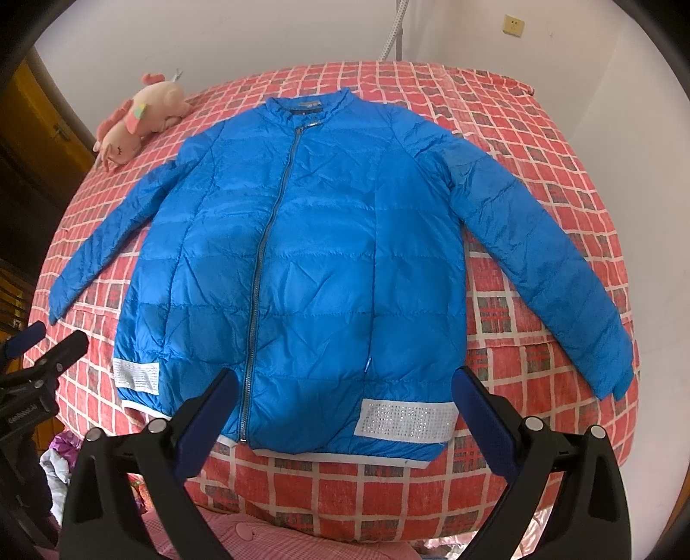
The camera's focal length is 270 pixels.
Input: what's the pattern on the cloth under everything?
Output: a red and white checked pattern
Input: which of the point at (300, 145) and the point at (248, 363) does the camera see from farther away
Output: The point at (300, 145)
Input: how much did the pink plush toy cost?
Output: can't tell from the photo
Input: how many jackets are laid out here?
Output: there's just one jacket.
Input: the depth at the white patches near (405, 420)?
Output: About 22.6 centimeters
